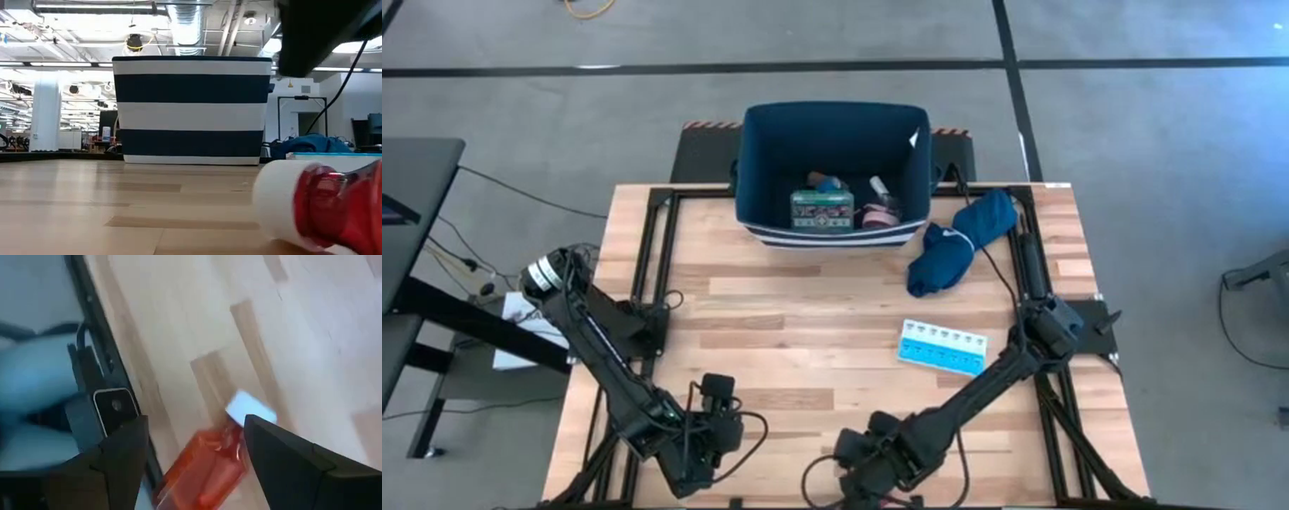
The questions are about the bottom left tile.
how much further does the gripper need to advance to be level with the tiny red-white bottle at (211, 460) 0.044 m.
how far sideways is the tiny red-white bottle at (211, 460) from the tool tip Right by 0.016 m.
To aim at the tiny red-white bottle at (211, 460), must I shift up or down in what my camera sees? Down.
